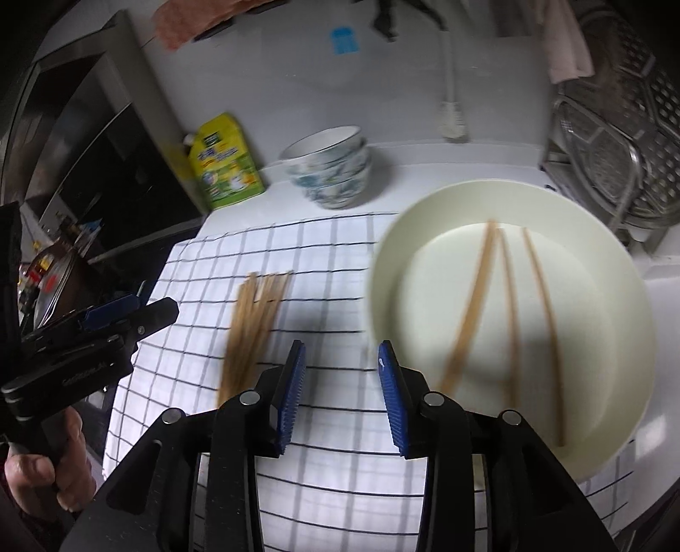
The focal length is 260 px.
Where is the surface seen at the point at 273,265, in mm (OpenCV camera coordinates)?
(-91, -33, 341)

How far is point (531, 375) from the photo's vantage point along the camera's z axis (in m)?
0.171

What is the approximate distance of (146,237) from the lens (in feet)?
1.687

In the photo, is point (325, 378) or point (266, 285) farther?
point (266, 285)

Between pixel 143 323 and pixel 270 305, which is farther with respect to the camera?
pixel 270 305

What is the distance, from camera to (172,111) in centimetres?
33.6

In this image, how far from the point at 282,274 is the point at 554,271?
0.329m

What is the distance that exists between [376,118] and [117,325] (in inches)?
17.11

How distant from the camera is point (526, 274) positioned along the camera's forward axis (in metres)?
0.223

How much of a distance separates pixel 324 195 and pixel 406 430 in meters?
0.322

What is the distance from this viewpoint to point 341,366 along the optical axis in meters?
0.246

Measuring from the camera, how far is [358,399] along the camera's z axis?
0.735ft

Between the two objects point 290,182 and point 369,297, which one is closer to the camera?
point 369,297

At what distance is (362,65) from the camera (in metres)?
0.284

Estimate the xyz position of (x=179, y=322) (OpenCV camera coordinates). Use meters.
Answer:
(-0.236, 0.048, 0.327)

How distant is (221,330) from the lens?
0.303m

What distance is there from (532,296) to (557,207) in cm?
11.3
